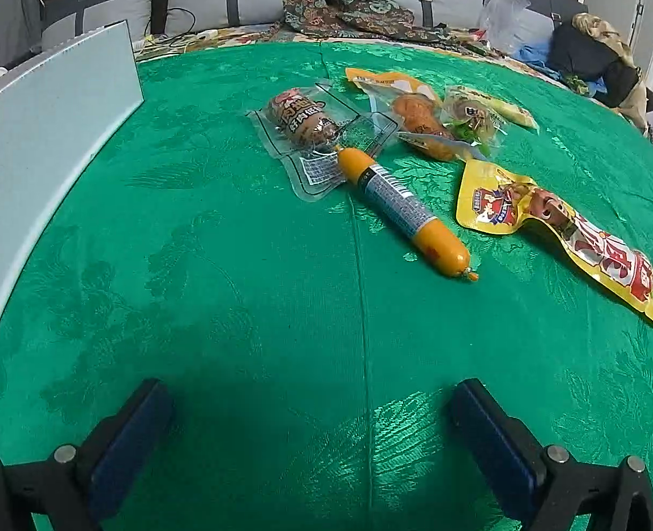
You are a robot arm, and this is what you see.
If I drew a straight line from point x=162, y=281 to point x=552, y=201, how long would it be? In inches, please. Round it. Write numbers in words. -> Eight inches.
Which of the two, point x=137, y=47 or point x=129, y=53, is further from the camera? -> Point x=137, y=47.
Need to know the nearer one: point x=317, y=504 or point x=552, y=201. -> Point x=317, y=504.
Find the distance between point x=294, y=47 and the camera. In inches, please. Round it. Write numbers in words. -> Sixteen inches.
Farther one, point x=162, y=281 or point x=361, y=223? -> Point x=361, y=223.
